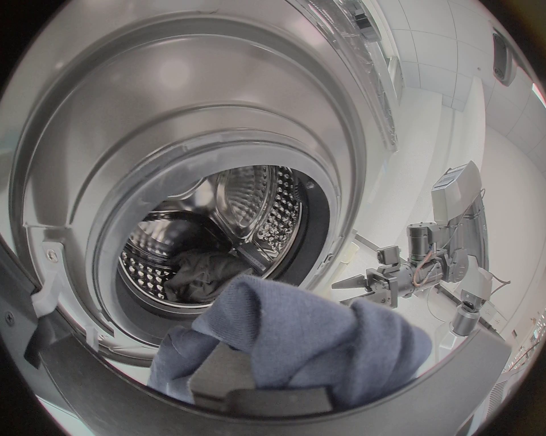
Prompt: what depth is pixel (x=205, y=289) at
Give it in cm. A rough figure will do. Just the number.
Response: 28

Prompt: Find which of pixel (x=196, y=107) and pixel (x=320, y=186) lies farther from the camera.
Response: pixel (x=320, y=186)

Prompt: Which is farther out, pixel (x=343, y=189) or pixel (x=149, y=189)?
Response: pixel (x=343, y=189)

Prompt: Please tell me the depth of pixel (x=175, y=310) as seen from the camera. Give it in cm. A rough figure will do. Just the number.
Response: 20

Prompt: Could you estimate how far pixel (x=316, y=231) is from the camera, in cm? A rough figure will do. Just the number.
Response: 25

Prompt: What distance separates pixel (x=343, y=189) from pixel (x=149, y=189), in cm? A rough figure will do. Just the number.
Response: 22

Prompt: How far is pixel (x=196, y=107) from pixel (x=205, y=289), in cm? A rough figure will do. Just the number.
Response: 32

